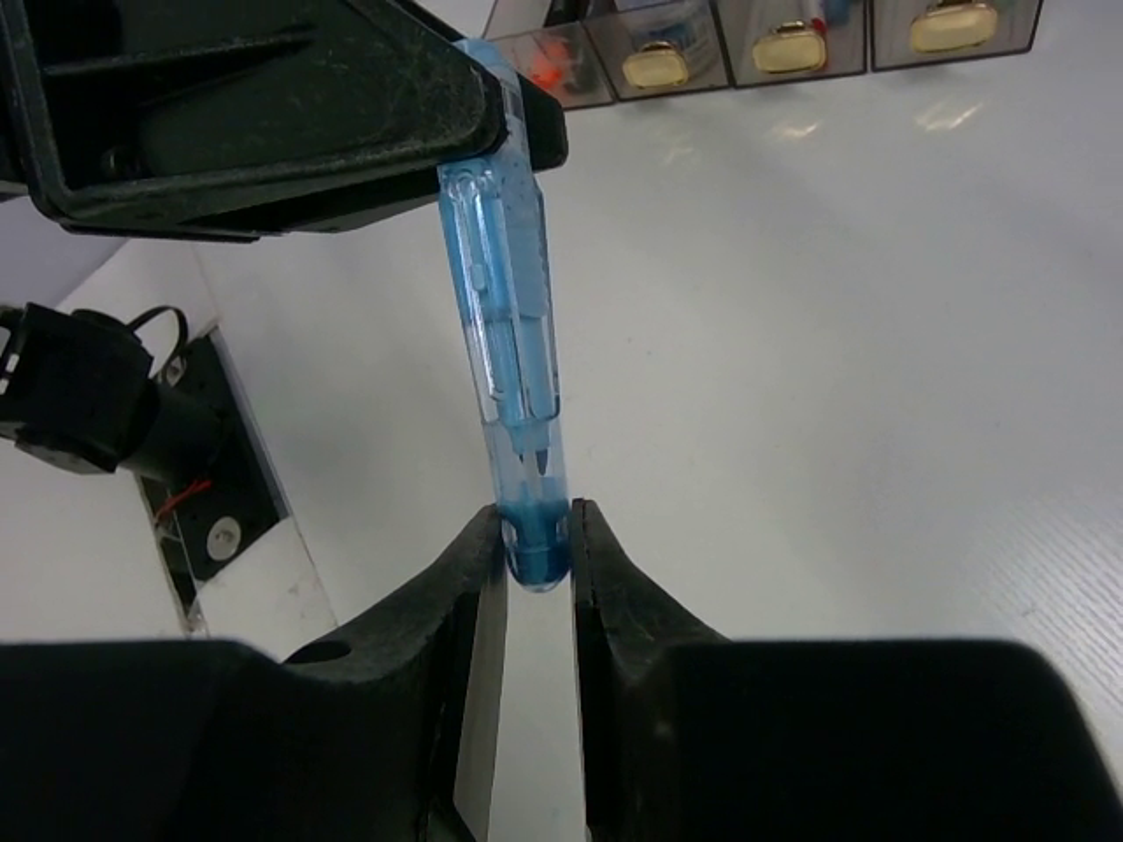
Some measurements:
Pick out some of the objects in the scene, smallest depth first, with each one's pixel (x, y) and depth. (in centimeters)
1. clear plastic bin: [767, 41], 37.2 cm
2. clear plastic bin: [671, 48], 40.1 cm
3. clear plastic bin: [562, 60], 43.5 cm

